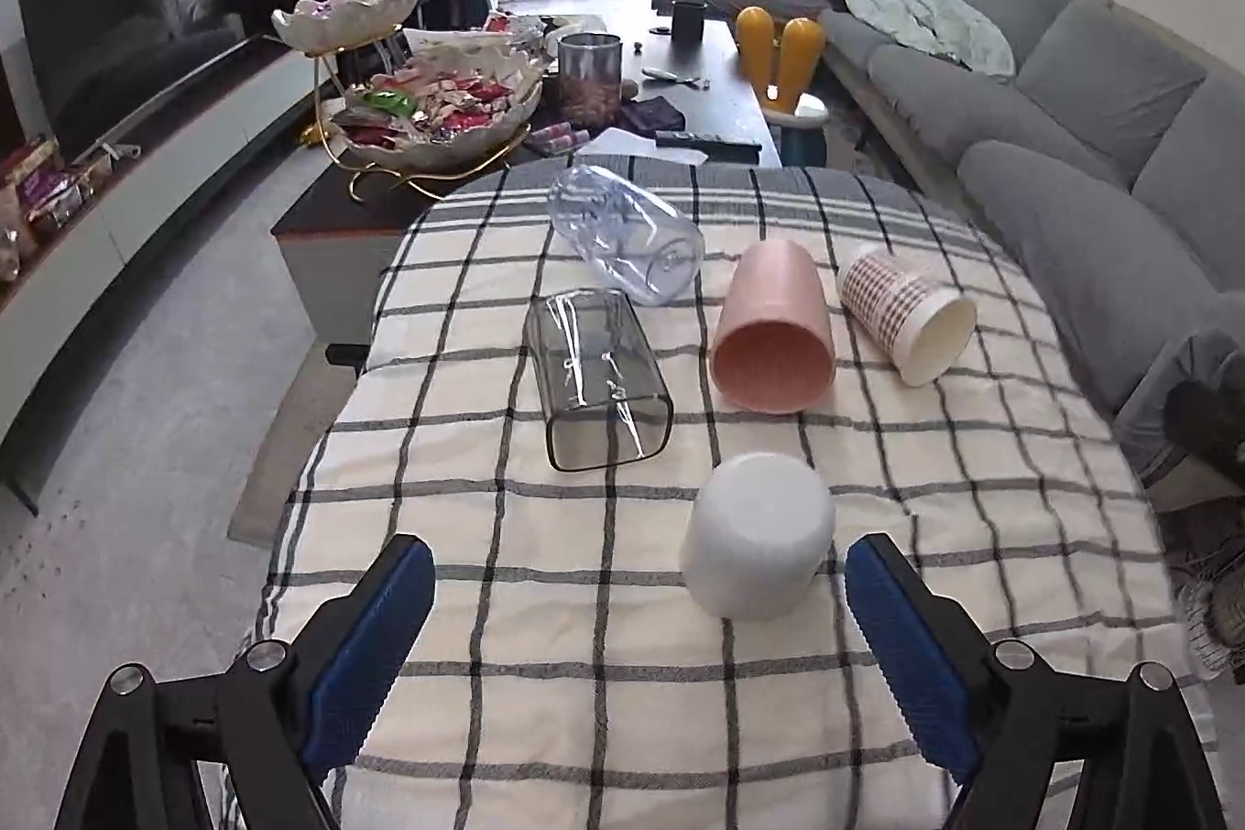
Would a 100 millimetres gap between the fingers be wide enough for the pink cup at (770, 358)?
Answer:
Yes.
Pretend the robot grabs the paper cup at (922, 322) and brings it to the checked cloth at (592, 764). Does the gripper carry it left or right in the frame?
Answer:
left
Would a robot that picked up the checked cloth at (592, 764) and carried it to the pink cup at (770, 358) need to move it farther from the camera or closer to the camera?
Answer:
farther
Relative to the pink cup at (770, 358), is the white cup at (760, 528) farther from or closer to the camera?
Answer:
closer
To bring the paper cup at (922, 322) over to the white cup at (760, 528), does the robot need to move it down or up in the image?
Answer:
down
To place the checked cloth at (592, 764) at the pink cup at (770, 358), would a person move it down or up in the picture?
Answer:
up
